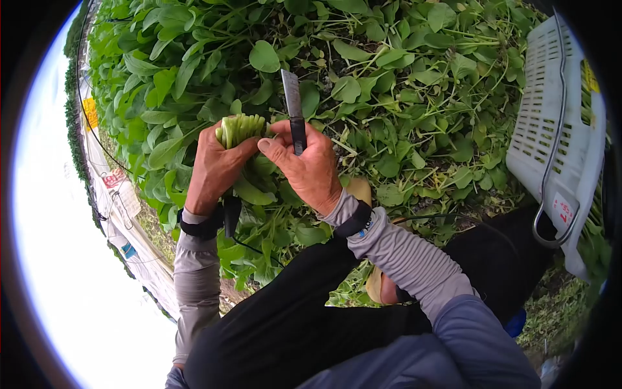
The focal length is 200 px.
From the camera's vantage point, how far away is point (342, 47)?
295 mm

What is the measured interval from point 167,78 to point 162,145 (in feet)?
0.491

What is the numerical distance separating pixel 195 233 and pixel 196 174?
0.084m

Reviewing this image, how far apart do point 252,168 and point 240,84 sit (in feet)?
0.938

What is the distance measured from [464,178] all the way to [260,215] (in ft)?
1.417

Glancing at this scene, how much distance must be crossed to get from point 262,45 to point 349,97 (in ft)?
0.660

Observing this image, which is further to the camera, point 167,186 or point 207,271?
point 167,186

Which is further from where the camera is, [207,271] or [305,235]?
[305,235]

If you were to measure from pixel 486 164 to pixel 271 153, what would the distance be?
0.449 meters

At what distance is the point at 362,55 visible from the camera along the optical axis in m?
0.299

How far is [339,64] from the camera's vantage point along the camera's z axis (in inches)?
13.68

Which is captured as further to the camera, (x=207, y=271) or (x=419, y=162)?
(x=419, y=162)

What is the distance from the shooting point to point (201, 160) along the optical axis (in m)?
0.230

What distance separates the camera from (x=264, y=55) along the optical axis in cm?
28.0

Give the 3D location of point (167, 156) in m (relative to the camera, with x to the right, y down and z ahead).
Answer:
(-0.331, -0.086, 0.349)

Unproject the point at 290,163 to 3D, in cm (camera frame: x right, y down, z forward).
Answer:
(-3.1, -3.9, 25.0)

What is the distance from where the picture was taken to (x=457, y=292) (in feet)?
0.661

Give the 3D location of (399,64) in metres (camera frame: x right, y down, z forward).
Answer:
(0.147, -0.226, 0.269)

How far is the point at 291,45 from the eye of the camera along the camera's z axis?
1.156 feet

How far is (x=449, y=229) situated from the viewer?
0.425 m

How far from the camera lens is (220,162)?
0.761 ft
